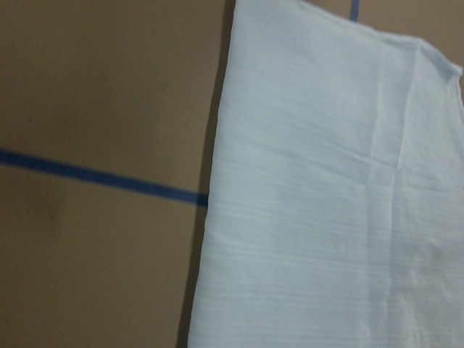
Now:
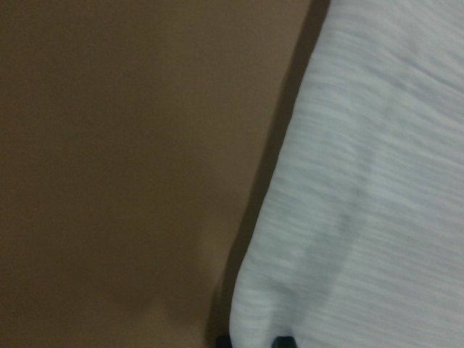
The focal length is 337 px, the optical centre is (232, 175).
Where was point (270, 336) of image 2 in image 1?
out of view
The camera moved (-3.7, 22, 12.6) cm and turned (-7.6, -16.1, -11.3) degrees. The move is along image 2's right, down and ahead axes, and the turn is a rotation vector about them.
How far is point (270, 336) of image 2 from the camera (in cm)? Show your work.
Match in image 1: out of view, so can't triangulate
Depth by eye ≈ 15.0 cm
